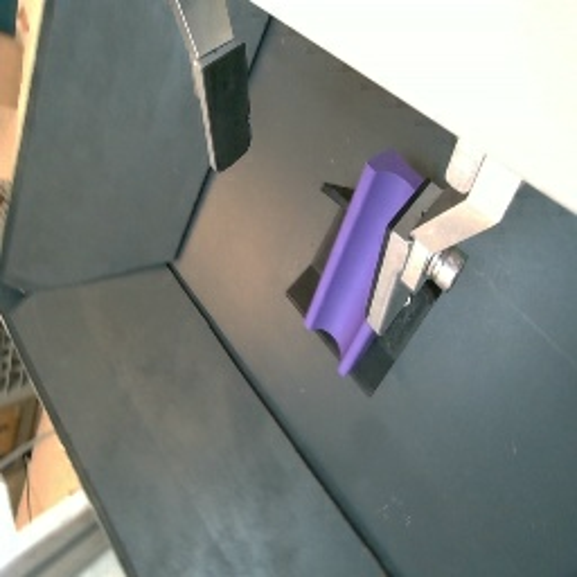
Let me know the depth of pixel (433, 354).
Roughly 13.7 inches from the viewpoint.

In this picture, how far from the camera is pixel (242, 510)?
Maybe 16.0 inches.

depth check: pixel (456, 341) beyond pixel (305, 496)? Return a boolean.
false

